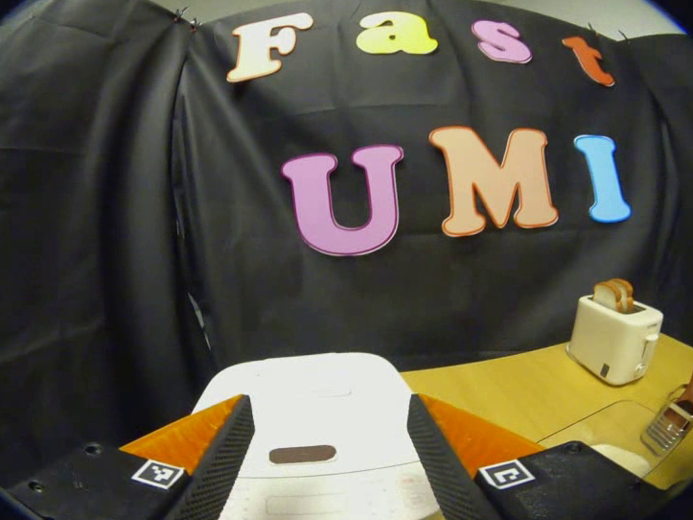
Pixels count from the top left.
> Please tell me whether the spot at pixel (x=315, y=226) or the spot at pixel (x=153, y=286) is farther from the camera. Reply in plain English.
The spot at pixel (x=315, y=226) is further away.
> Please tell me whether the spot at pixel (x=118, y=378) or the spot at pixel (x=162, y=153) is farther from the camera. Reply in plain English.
The spot at pixel (x=162, y=153) is further away.
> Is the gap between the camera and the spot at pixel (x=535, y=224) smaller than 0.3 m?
nope
